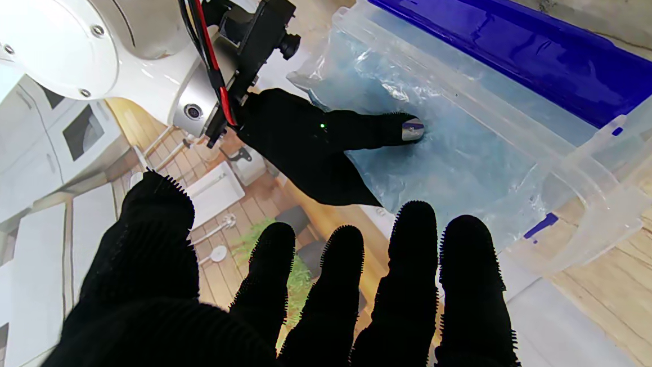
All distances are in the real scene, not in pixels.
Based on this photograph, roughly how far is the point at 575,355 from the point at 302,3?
592mm

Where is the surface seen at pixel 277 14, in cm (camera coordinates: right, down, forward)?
(-3.1, -10.4, 19.1)

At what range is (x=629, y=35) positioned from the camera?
0.14 m

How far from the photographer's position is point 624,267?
244mm

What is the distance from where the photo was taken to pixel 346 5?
0.36 m

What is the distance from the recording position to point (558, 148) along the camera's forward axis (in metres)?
0.13

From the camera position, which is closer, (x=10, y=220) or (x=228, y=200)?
(x=228, y=200)

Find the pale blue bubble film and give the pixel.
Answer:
[451, 165]

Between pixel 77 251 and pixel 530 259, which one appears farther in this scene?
pixel 77 251

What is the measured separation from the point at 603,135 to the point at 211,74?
7.84 inches

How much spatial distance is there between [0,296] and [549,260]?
97.6cm

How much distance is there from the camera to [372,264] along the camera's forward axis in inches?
18.47

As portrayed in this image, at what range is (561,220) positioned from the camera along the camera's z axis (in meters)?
0.28

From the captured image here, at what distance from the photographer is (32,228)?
687 mm

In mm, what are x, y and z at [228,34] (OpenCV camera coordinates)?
(-67, -102, 209)

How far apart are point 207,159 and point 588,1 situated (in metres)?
0.64

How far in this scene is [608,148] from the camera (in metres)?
0.12

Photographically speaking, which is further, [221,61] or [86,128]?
[86,128]
